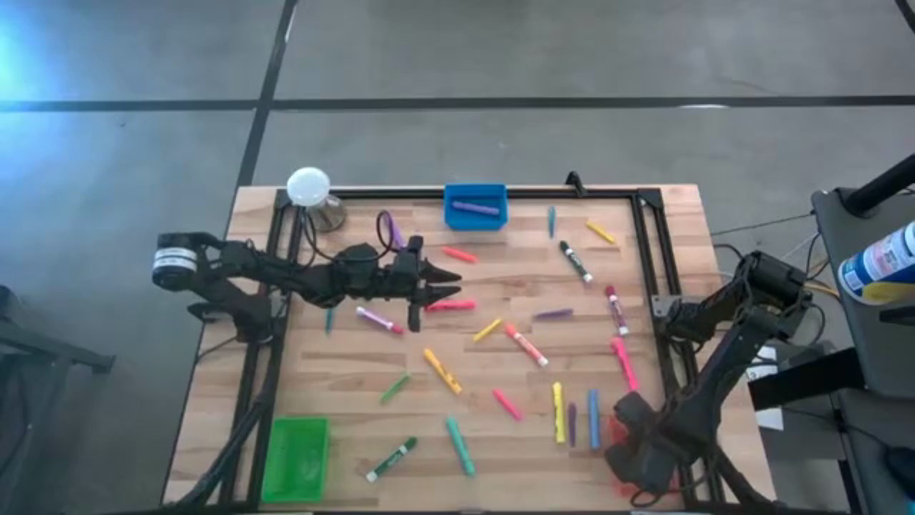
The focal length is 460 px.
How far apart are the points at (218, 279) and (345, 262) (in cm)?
19.6
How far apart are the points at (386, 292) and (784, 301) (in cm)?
63.9
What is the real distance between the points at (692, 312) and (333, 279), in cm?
68.8
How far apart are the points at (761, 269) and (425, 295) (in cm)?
53.1
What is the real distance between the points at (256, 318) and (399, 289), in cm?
29.9
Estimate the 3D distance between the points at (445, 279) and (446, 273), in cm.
1.7
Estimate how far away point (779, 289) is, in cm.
65.6
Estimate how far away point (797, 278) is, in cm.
65.1
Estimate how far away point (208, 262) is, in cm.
75.0
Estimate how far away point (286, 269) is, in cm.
77.3
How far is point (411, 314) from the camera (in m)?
0.806
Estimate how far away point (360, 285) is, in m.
0.813
